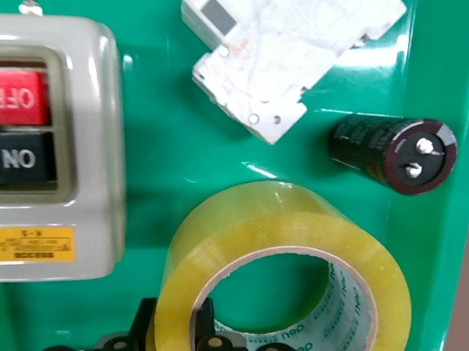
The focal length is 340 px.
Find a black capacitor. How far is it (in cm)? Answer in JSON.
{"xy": [391, 156], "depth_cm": 12.8}
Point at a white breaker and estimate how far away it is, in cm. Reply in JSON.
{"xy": [291, 48], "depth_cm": 13.0}
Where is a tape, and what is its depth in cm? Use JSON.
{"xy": [265, 213], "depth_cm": 12.8}
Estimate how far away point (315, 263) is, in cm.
19.3
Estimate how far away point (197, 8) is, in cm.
12.4
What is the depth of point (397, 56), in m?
0.165
